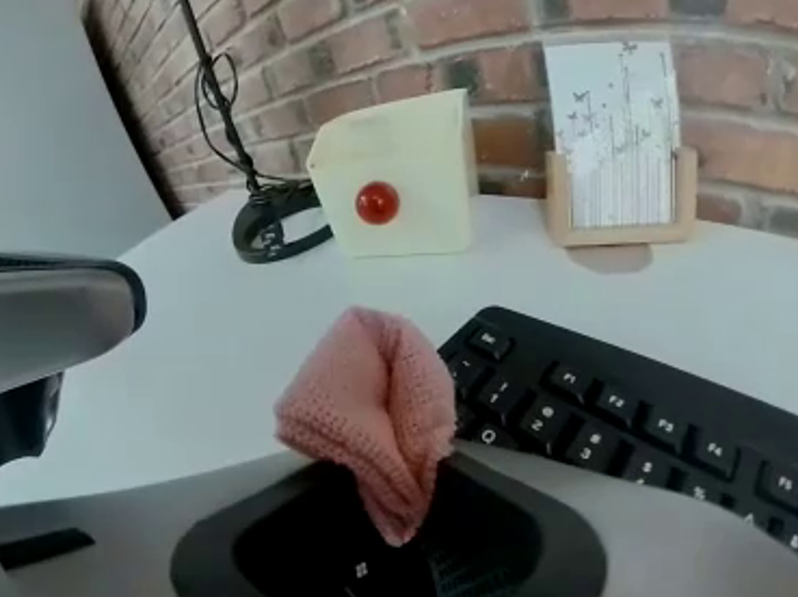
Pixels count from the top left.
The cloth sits 9.1 centimeters from the camera.
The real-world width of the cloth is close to 5.1 centimeters.
